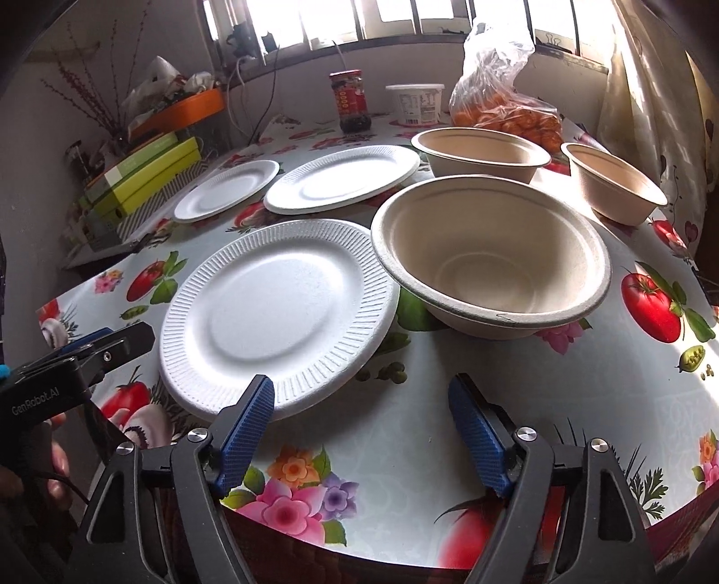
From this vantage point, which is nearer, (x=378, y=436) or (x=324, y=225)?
(x=378, y=436)

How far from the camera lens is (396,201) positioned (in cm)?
15.6

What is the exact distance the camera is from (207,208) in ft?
1.100

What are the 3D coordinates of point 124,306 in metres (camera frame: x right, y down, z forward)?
(-0.271, 0.001, 0.235)

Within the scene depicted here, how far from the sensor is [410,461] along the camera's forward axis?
0.336ft

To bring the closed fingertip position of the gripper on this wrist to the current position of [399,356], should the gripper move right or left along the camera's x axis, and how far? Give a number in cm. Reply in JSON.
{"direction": "right", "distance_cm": 2.0}

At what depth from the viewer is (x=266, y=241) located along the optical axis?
0.224m

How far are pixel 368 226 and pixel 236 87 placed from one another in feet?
2.416

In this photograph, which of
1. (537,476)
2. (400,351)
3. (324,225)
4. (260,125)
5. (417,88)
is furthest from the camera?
(260,125)

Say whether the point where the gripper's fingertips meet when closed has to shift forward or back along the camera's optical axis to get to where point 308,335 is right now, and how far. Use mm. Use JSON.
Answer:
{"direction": "forward", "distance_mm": 29}

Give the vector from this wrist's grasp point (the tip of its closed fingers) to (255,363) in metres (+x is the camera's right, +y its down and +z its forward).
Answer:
(-0.061, -0.003, 0.021)

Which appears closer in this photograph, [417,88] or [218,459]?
[218,459]

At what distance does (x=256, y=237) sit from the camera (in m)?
0.228

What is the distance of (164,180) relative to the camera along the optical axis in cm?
46.9

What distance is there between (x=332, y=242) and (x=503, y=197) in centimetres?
12.9

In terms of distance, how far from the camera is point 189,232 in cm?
30.8

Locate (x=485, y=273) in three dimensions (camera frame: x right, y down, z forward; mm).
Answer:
(81, -21, 165)

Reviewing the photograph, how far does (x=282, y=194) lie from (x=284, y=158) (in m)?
0.203

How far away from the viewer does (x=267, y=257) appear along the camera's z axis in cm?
21.9

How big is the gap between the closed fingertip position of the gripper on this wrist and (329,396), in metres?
0.018

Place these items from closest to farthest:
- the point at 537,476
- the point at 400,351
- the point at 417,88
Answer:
1. the point at 537,476
2. the point at 400,351
3. the point at 417,88

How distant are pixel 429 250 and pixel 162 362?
189 mm

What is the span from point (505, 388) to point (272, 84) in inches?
32.63

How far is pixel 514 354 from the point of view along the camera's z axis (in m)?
0.126

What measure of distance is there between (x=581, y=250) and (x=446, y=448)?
0.129 meters

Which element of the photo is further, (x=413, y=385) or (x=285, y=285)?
(x=285, y=285)

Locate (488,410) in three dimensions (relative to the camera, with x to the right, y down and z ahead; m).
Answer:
(0.044, 0.036, 0.082)
